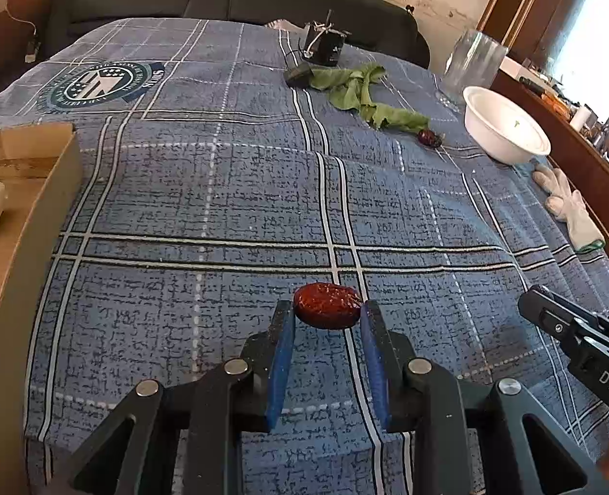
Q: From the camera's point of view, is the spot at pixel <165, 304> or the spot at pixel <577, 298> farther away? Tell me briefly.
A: Probably the spot at pixel <577, 298>.
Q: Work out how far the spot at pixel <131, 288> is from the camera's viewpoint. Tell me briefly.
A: I'd say 0.128 m.
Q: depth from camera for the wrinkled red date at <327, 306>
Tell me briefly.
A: It's roughly 0.126 m from the lens.
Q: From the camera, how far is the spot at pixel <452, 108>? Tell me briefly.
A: Roughly 0.409 m.
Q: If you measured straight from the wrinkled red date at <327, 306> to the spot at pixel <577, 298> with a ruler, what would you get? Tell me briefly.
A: Estimated: 0.275 m.
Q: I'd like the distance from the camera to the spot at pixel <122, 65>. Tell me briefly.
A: Somewhere near 0.267 m.
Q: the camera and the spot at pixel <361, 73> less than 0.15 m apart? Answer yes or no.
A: No.
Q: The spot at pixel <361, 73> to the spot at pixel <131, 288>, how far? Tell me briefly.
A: roughly 0.390 m
